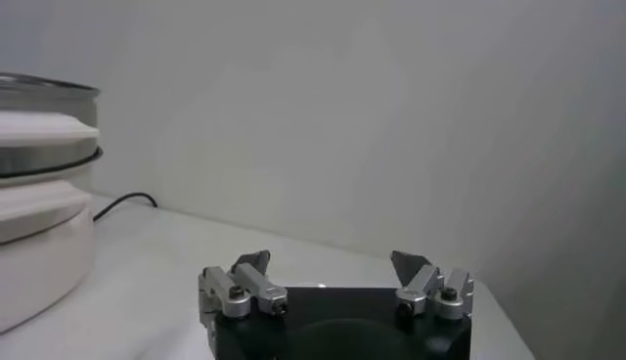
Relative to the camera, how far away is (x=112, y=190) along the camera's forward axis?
645mm

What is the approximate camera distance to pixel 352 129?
536 mm

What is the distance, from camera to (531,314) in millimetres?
544

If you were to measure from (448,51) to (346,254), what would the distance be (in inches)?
14.42

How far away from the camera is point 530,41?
467 mm

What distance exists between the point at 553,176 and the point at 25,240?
0.664m

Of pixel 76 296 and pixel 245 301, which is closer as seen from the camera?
pixel 245 301

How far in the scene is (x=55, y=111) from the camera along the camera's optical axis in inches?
11.00

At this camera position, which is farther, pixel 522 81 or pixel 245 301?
pixel 522 81

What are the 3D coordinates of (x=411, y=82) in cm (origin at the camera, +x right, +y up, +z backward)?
(15.0, 15.6, -50.6)

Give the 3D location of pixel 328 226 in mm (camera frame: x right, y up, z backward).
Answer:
(21, -81, -577)

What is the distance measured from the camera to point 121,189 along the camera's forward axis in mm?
641

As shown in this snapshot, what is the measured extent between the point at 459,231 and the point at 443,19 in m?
0.338

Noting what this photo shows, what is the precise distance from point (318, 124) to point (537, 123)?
34.0 centimetres

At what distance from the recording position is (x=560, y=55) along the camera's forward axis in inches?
18.28

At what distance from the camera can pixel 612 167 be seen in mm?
481

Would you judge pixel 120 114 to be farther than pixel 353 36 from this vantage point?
Yes

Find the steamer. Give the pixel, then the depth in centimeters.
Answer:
(39, 117), 25.5 centimeters
